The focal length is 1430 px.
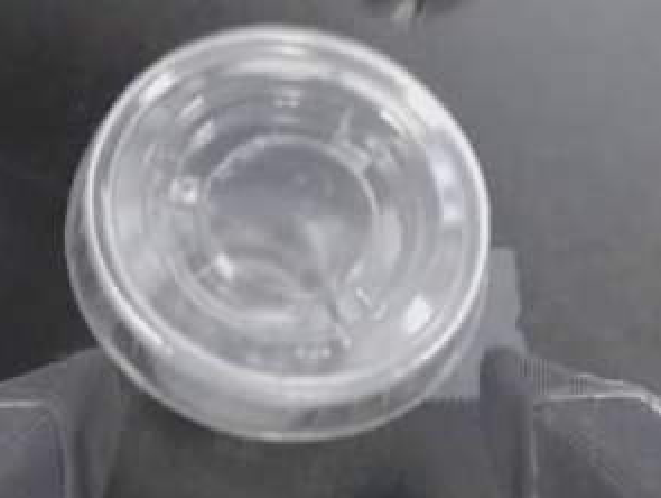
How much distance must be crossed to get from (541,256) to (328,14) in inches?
1.60

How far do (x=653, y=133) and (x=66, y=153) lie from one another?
0.073 meters

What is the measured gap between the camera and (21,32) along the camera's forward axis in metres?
0.172

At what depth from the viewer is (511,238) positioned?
0.171 m

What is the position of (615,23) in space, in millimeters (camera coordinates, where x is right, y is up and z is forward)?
(37, 29, 188)

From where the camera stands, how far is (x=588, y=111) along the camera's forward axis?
181mm

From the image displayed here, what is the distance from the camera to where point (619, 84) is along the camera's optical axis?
7.24 inches

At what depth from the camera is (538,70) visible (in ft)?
0.598

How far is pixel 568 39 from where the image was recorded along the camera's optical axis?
18.5cm

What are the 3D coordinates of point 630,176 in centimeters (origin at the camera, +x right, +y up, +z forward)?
(3.7, 0.9, 17.8)

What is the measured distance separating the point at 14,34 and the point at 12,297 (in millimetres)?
34

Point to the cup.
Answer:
[278,229]

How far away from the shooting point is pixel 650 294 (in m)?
0.171

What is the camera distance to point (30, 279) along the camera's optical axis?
0.159 m
